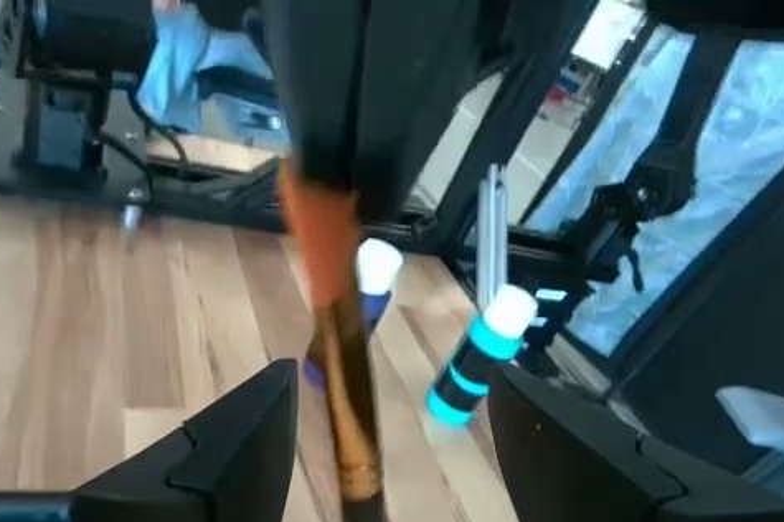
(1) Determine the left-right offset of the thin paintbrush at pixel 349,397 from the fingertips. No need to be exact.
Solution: left by 10 mm
